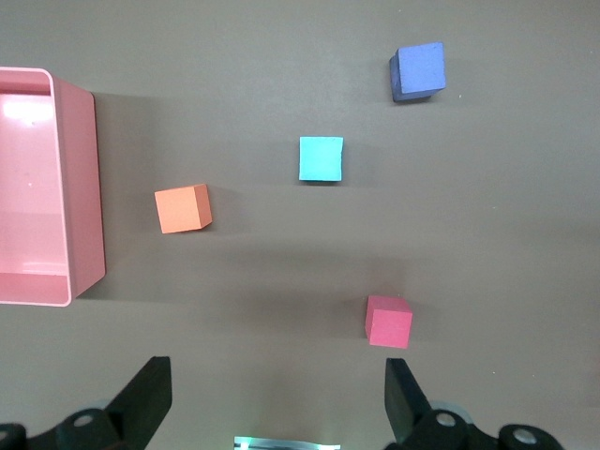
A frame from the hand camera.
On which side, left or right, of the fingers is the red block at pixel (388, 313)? Right
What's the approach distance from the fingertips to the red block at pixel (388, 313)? 375 mm
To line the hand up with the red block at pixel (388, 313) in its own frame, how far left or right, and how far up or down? Right: 139 mm; down: 98 mm
